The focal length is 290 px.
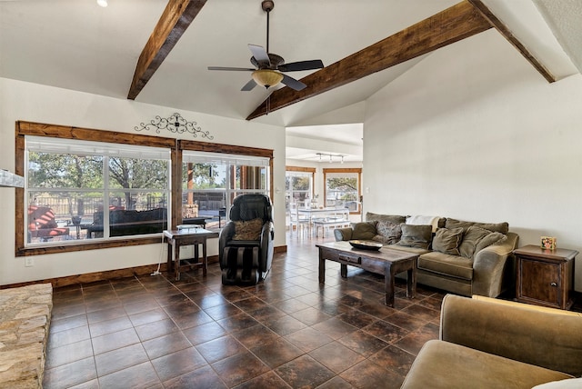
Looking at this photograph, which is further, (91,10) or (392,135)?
(392,135)

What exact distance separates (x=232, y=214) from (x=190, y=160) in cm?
128

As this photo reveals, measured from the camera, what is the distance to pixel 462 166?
174 inches

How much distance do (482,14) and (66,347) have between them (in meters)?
4.36

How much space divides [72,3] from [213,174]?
305 cm

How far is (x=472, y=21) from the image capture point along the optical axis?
2.74 m

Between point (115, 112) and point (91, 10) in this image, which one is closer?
point (91, 10)

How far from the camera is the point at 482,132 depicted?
4.19 m

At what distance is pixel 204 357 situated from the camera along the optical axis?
2.24 metres

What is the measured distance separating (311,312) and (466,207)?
9.67ft

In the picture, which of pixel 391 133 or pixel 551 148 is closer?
pixel 551 148

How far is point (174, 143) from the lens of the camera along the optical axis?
15.5 feet

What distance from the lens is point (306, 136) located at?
26.2 feet

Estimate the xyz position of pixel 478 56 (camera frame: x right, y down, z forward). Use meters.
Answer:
(2.74, -2.01, 4.23)

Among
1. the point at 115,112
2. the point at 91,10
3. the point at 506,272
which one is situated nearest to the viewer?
the point at 91,10

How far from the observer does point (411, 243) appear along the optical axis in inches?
169

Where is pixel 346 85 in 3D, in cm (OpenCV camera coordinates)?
(95, -186, 494)

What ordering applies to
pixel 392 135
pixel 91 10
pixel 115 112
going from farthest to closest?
pixel 392 135 > pixel 115 112 > pixel 91 10

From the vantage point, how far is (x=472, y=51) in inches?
170

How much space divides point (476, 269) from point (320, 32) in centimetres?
333

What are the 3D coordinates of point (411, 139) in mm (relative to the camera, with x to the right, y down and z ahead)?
(2152, -983, 5168)

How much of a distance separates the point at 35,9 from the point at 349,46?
10.9 ft

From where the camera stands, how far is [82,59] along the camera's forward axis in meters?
3.37
